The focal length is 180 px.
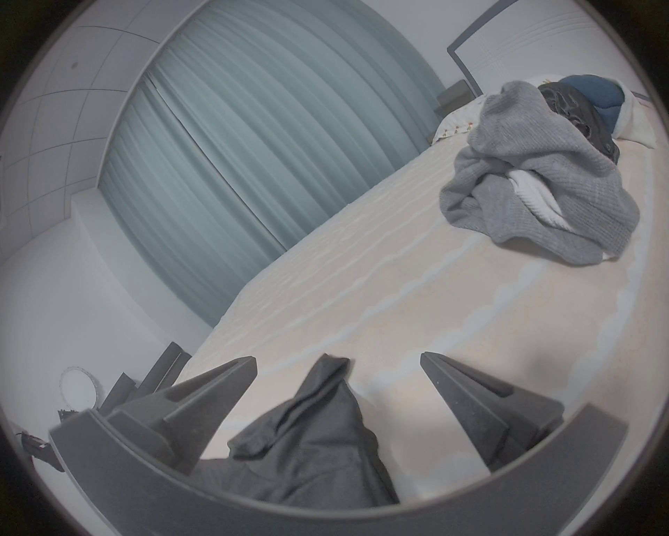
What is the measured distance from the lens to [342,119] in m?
0.931

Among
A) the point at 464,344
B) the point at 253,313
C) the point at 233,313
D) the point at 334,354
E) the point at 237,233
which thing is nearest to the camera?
the point at 464,344

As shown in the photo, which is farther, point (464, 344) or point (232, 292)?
point (232, 292)

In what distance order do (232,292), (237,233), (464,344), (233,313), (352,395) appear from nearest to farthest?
1. (464,344)
2. (352,395)
3. (233,313)
4. (237,233)
5. (232,292)

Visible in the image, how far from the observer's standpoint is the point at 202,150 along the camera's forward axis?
3.270ft

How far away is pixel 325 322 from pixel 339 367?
87mm

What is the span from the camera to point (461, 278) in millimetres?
144

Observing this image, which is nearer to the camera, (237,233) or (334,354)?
(334,354)

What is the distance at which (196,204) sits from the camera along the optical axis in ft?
4.051

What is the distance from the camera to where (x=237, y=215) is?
4.170 feet

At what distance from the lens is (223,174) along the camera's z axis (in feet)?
3.578

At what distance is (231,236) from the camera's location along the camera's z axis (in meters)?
1.364

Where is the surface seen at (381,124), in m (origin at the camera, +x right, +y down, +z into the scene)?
(0.314, -0.931, 0.967)

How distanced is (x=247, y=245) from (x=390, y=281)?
143.3 centimetres

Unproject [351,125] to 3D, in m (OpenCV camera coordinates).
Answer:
(0.112, -0.885, 0.950)

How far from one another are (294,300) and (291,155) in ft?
3.439

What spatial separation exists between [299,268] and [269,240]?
3.108ft

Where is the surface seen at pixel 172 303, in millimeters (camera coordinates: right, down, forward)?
(-1962, 428, 1730)

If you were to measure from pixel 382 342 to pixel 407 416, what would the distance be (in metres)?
0.069

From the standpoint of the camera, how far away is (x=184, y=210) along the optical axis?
4.146ft

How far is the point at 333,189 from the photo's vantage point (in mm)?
1145

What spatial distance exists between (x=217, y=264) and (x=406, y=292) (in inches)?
70.06

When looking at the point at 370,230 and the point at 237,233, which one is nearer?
the point at 370,230
